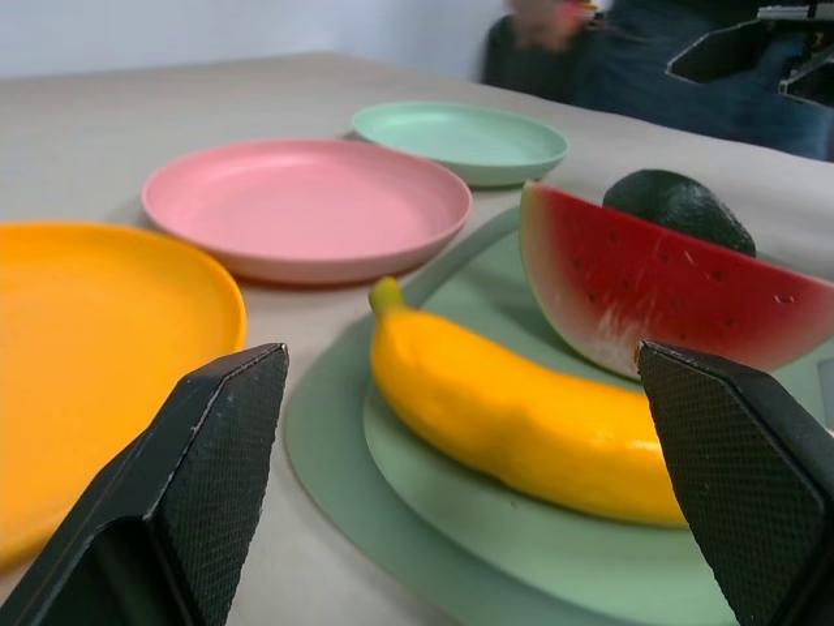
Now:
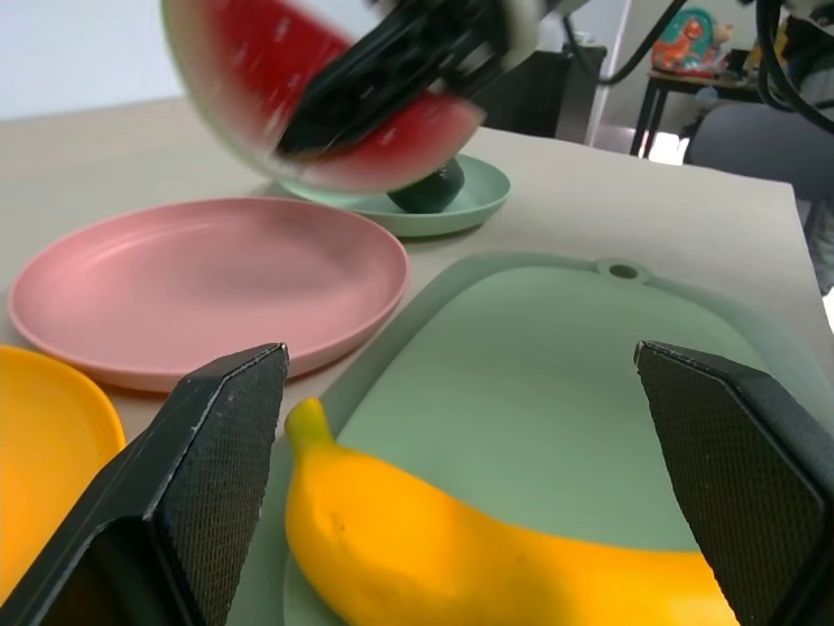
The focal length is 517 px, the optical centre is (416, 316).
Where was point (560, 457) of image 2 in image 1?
[593, 376]
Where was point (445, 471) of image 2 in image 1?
hidden
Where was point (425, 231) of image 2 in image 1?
[483, 177]
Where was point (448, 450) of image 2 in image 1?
hidden
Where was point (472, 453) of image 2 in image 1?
hidden
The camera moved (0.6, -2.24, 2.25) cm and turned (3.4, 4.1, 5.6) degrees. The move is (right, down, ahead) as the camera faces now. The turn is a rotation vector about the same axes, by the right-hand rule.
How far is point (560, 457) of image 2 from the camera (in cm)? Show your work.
Match in image 1: (593, 376)
Lens distortion: small
With the camera's turn undone = (593, 376) rotated by (-3.4, -4.1, -5.6) degrees = (560, 390)
Disparity in y = 390 - 457 = -67 px
Pixels from centre = 390 - 316 = 74 px
Depth = (focal length * move down - pixels from centre * move ahead) / disparity = (517 * (-2.24) - 74 * 2.25) / (-67) = (-1158.08 - 166.5) / (-67) = -1324.58 / (-67) = 19.8 cm
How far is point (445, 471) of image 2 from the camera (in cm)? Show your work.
Match in image 1: hidden, so can't triangulate
Depth: about 19.0 cm
